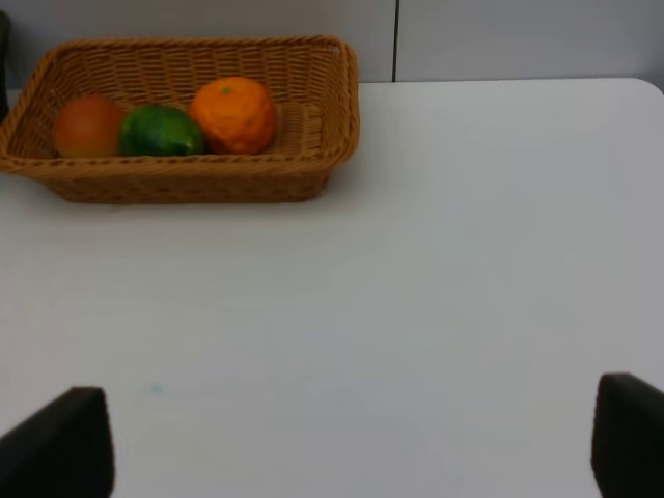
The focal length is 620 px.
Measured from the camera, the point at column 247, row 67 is 0.631m away.
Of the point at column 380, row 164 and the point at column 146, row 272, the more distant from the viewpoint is the point at column 380, row 164.
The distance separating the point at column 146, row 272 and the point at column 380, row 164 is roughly 0.235m.
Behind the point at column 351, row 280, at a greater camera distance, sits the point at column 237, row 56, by 0.133m.
